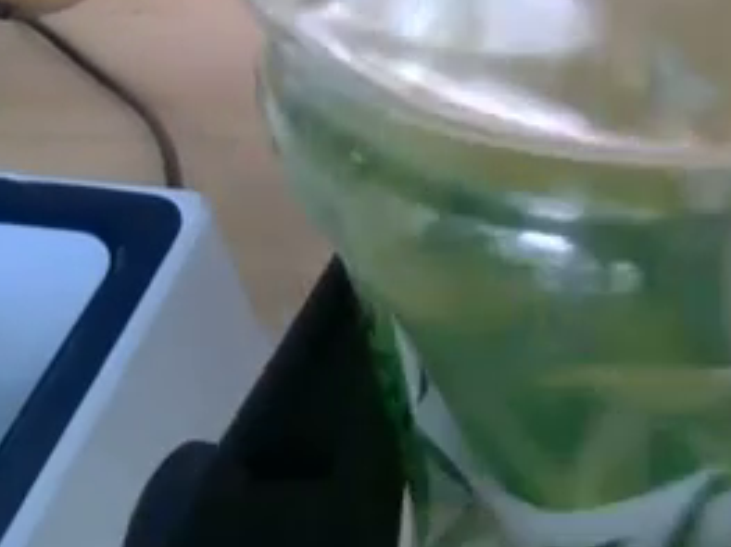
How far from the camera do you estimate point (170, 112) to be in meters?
0.369

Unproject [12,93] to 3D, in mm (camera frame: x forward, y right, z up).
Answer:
(395, -137, 73)

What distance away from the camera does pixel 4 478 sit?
0.163 metres

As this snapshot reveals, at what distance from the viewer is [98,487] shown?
173mm

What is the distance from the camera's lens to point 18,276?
0.645 feet

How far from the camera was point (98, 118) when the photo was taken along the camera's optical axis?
37.3 centimetres

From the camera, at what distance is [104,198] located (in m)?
0.211

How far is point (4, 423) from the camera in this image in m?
0.172

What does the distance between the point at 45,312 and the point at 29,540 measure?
0.154 feet

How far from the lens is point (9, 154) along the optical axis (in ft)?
1.192

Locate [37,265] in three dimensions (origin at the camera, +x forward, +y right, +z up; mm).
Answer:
(198, -63, 2)

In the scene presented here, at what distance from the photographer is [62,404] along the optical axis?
0.566 ft

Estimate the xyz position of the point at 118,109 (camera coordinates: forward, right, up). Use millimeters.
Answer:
(376, -93, 64)
